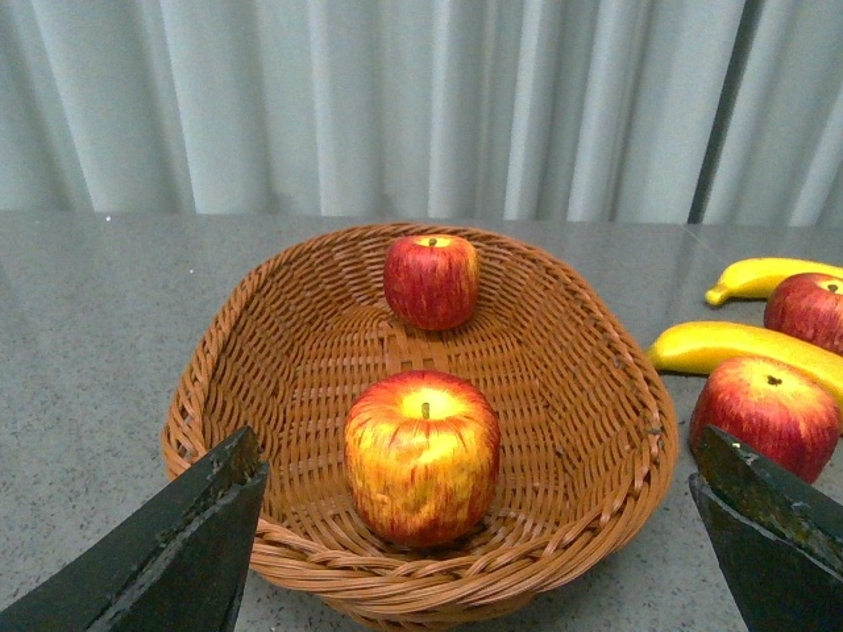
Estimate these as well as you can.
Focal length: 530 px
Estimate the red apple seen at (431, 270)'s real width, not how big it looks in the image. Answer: around 0.068 meters
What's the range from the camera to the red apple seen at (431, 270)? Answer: around 0.358 meters
